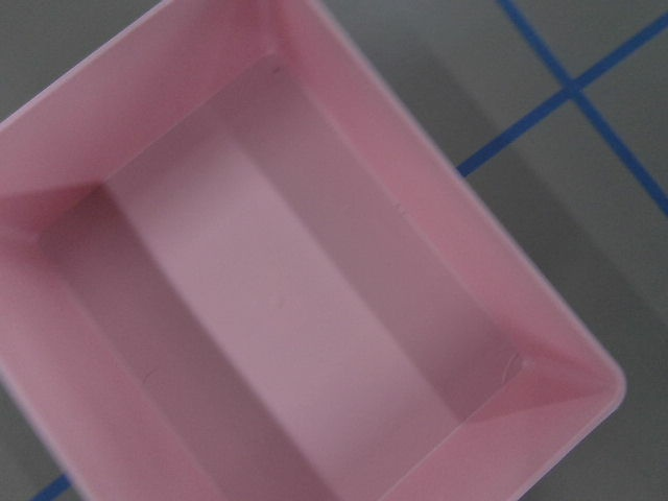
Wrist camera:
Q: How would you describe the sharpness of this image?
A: Slightly soft and blurry
Q: What's the depth to pixel column 61, row 170?
A: ~31.8 cm
Q: Is it more than 70 cm from the camera to pixel column 291, row 119? Write 1 for yes and 0 for no.
A: 0
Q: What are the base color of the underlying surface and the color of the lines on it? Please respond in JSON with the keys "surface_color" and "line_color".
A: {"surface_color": "gray", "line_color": "blue"}
Q: Estimate the camera's range to the bin @ column 313, row 314.
A: ~34.6 cm
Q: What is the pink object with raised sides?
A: It is an empty, open-topped rectangular container.
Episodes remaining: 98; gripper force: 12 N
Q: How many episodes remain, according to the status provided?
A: 98 episodes
